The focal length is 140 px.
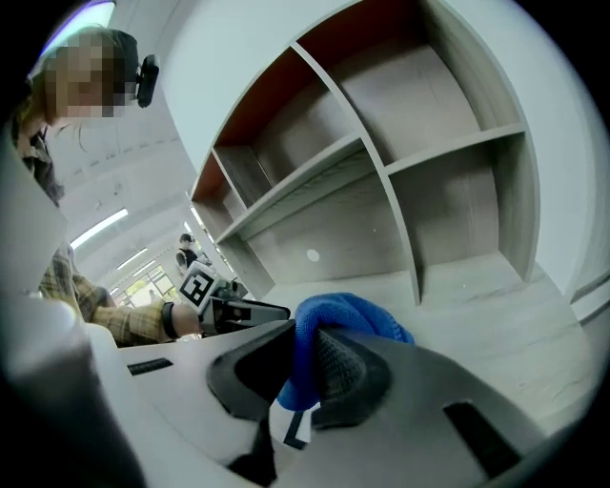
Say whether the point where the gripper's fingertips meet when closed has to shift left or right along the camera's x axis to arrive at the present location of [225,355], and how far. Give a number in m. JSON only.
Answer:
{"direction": "left", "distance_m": 0.031}

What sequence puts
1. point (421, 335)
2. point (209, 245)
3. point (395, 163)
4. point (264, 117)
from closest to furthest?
point (395, 163) → point (421, 335) → point (264, 117) → point (209, 245)

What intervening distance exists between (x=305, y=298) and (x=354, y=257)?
0.223 meters

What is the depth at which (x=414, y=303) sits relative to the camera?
0.260m

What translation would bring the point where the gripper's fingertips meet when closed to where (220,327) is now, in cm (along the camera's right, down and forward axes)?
(-13.0, 7.8, 9.0)

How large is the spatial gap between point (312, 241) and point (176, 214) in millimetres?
4206

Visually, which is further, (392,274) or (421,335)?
(392,274)

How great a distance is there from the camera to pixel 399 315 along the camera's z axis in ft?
0.847

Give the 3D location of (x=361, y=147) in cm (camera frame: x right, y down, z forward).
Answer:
(11.1, -19.6, 24.1)

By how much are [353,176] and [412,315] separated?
1.079 feet

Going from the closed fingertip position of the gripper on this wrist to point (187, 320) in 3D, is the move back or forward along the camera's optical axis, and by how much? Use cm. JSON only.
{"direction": "forward", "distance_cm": 8.0}

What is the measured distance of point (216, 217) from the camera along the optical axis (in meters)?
0.581

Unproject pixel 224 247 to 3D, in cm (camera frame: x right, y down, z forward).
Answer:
(-35.0, 0.3, 57.9)

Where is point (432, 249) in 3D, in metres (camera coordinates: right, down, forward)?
(0.325, 0.006, 0.299)

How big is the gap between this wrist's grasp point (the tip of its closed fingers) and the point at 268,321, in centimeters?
14.1

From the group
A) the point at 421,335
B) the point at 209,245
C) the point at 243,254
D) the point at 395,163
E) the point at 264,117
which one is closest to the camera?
the point at 395,163

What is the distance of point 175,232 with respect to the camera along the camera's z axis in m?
3.089

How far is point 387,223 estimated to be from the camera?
0.333m

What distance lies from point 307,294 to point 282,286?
0.661ft

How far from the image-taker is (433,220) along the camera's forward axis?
0.891 feet

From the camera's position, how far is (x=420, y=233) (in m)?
0.300

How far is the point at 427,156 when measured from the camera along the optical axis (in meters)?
0.138

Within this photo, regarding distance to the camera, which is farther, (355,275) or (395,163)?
(355,275)

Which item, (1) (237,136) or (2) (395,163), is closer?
(2) (395,163)

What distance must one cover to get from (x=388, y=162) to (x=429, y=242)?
22.0 cm

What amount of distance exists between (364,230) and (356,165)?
6.61 inches

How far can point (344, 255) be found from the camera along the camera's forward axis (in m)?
0.447
